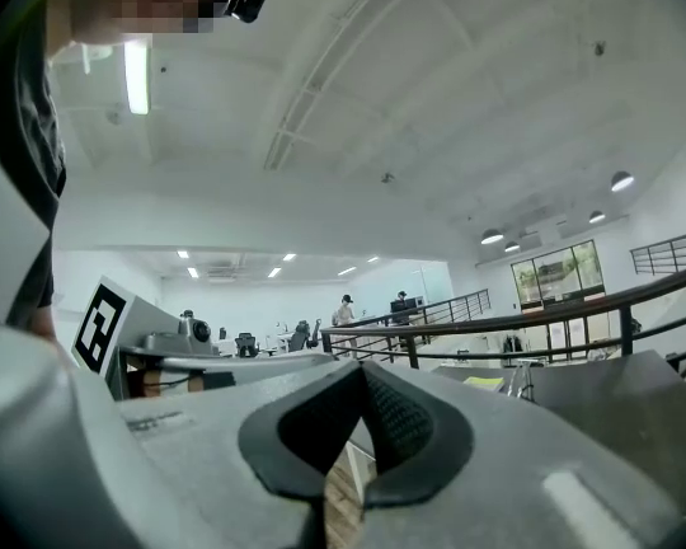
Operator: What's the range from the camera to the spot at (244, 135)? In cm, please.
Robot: ~200.2 cm
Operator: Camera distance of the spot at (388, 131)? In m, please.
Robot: ~2.358 m
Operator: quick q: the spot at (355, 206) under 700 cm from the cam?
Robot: Yes
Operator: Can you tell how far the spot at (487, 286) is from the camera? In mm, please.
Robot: ~5791 mm
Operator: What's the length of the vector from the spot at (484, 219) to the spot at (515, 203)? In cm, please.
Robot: ~104.6 cm
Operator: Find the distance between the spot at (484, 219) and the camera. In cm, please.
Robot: ~486.1 cm
